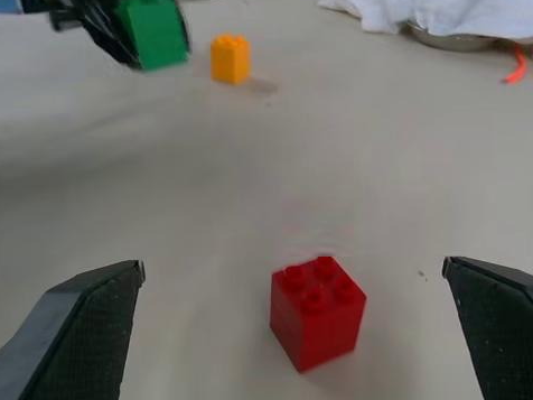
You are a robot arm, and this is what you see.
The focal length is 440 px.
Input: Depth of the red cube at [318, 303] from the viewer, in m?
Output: 0.17m
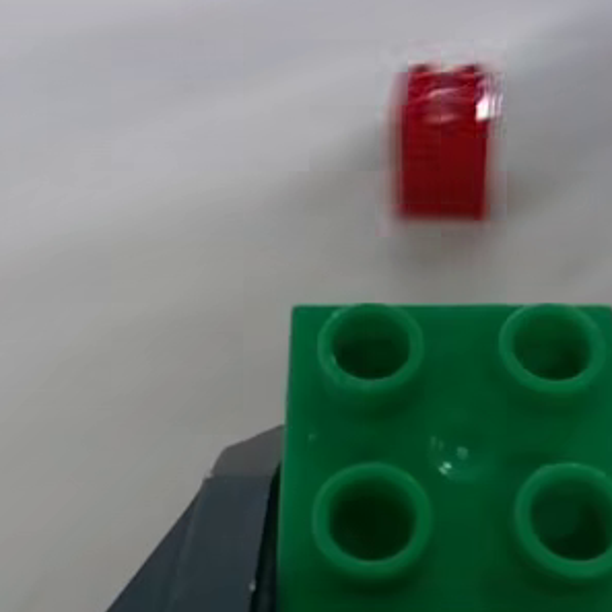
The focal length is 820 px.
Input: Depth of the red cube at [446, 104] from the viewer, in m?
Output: 0.25m
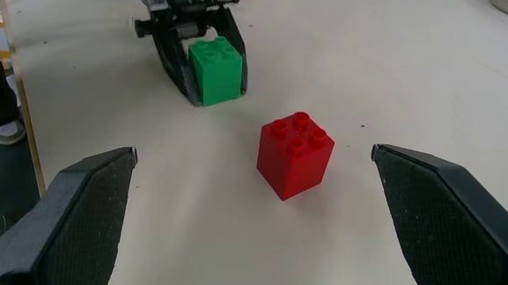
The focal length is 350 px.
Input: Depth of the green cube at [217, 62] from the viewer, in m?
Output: 0.24m
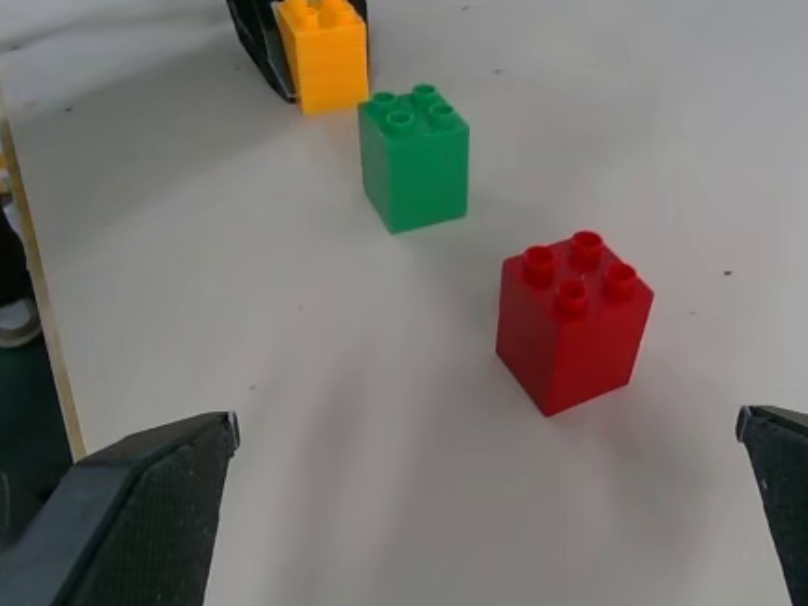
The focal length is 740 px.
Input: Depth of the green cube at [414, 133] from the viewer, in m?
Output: 0.25m
